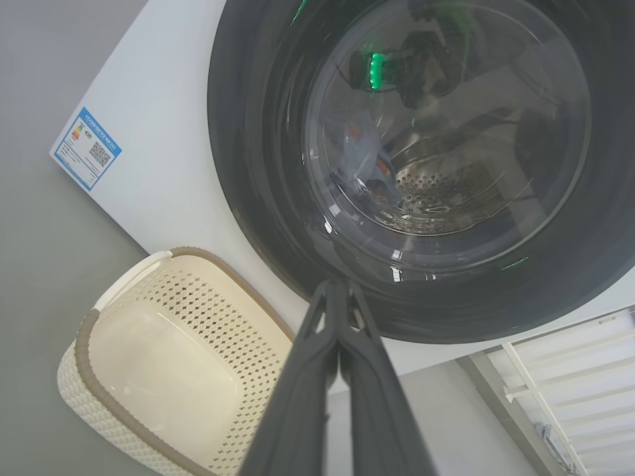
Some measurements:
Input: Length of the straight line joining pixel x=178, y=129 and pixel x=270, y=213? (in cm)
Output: ~15.8 cm
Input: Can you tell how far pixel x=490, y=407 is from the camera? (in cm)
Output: ~155.6 cm
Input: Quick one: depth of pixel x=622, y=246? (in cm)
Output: ~30.1 cm
